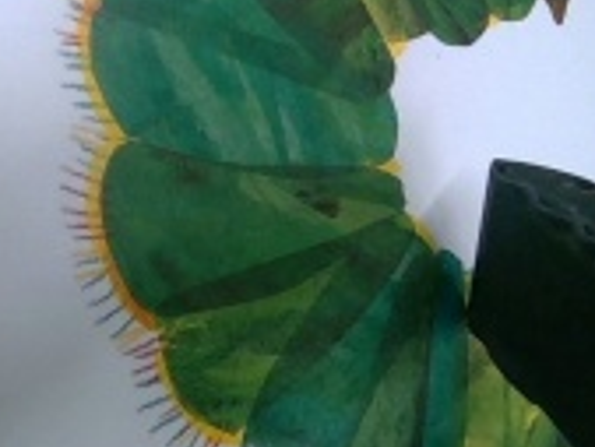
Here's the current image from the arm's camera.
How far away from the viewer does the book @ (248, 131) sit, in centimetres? Maybe 8.6cm.
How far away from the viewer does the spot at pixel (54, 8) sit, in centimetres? Maybe 7.4cm.
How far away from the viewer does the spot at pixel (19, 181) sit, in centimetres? Maybe 7.1cm.
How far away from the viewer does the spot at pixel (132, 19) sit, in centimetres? Maybe 7.9cm.
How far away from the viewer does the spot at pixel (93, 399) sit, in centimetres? Maybe 7.2cm.
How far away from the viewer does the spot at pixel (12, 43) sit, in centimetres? Maybe 7.1cm.
